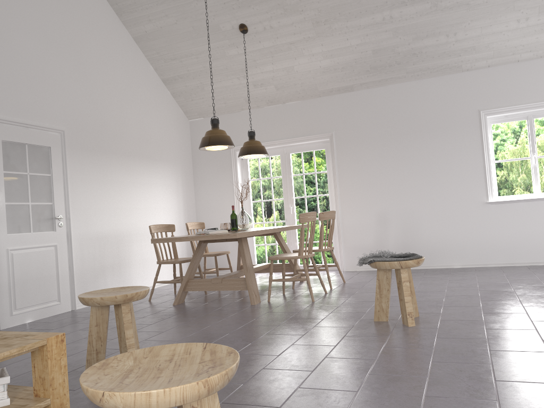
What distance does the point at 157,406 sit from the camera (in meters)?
1.12

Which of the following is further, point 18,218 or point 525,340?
point 18,218

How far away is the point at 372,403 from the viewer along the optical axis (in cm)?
211

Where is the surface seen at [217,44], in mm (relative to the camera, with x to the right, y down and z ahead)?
(-767, -2241, 6637)

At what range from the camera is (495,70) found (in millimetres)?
6233

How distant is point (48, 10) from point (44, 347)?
4879 mm

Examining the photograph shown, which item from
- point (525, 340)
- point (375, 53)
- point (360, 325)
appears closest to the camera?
point (525, 340)

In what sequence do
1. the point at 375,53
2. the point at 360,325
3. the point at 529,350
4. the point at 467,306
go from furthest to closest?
the point at 375,53 > the point at 467,306 > the point at 360,325 > the point at 529,350

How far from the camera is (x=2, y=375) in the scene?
5.71 feet

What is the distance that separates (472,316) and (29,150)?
4.57 metres

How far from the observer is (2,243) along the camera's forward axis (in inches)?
182

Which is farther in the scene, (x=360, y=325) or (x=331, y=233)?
(x=331, y=233)

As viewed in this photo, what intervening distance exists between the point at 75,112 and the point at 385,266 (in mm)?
4148

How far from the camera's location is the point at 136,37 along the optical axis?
22.2 ft

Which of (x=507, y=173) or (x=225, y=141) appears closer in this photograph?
(x=225, y=141)

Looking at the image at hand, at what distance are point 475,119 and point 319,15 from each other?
250 centimetres

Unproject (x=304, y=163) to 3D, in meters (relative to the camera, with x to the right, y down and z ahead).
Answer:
(0.52, -0.64, 7.46)

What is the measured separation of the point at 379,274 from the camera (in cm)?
366

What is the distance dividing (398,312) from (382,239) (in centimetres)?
293

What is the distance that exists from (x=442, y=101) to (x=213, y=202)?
385cm

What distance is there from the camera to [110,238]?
6.01 metres

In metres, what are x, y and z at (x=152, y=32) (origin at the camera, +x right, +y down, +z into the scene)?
(-1.68, -2.42, 6.63)

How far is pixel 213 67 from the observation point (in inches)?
275
